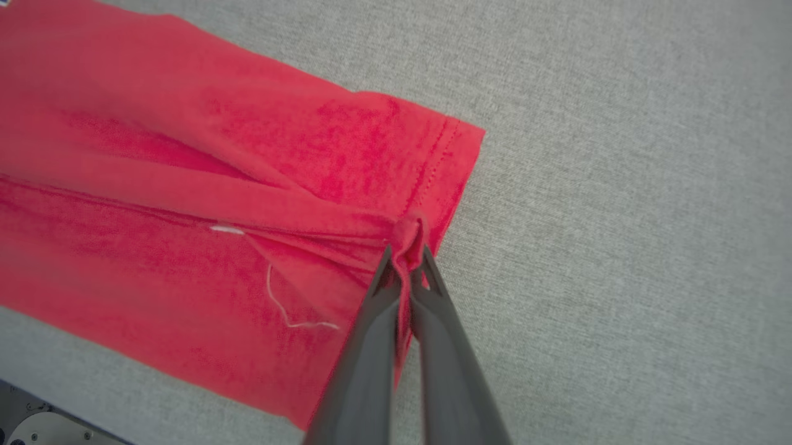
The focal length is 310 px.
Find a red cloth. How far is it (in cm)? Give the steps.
Pixel: (215, 184)
Opposite edges: (136, 359), (249, 52)
Span in pixels = √((249 − 136)² + (359 − 52)²) = 327 px
True span ≈ 13.6 cm
Distance from the camera = focal length × true span / span in pixels = 310 × 13.6 / 327 = 12.9 cm
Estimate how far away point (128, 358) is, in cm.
12.7
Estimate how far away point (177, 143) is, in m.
0.124
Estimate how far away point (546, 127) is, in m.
0.132
